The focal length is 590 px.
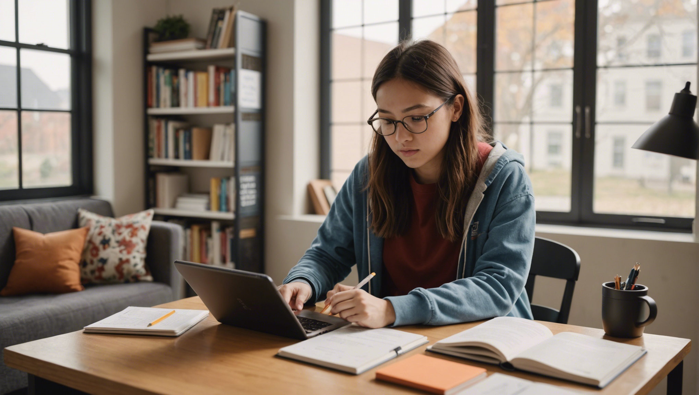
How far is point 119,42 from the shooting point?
3832 millimetres

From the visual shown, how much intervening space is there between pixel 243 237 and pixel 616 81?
7.38ft

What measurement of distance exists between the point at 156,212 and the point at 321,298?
101 inches

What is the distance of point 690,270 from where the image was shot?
2.54 m

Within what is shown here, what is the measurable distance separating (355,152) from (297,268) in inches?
85.7

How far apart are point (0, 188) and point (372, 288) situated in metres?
2.78

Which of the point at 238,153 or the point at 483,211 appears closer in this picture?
the point at 483,211

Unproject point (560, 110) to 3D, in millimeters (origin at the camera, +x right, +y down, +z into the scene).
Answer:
(1116, -460, 3096)

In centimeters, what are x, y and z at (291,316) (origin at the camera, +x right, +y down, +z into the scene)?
(-12, 24, 118)

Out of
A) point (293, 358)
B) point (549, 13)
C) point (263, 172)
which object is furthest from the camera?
point (263, 172)

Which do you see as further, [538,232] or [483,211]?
[538,232]

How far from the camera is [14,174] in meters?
3.55

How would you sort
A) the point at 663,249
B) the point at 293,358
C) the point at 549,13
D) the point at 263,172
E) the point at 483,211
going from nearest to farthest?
1. the point at 293,358
2. the point at 483,211
3. the point at 663,249
4. the point at 549,13
5. the point at 263,172

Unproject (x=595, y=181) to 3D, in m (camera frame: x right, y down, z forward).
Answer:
(1.28, -0.08, 3.03)

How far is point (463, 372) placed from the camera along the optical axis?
1.01 meters

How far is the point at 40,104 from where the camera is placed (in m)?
3.68

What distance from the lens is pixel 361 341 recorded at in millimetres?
1179

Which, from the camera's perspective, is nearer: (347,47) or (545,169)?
(545,169)

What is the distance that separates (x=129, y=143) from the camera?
3.95 metres

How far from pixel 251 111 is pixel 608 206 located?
2.10 metres

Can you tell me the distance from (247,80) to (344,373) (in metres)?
2.76

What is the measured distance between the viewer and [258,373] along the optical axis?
1.03 meters

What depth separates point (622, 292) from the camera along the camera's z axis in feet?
4.04
